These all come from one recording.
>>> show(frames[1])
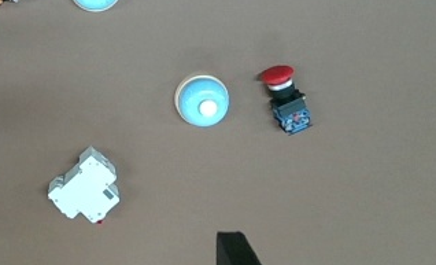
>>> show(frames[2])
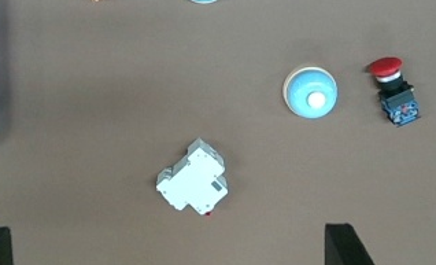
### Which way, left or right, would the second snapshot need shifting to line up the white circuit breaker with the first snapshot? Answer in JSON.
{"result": "left"}

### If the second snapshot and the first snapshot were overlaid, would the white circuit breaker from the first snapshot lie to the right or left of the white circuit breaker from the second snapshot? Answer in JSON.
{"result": "left"}

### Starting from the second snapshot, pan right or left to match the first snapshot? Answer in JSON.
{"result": "right"}

